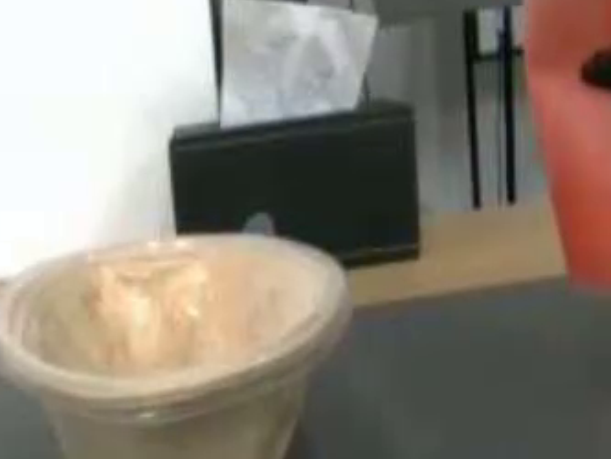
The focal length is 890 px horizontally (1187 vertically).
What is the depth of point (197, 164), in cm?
70.8
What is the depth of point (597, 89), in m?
0.444
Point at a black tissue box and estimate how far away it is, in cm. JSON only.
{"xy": [329, 180], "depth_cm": 71.8}
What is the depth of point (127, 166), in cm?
88.2
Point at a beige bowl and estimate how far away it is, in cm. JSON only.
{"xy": [151, 423], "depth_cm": 30.0}
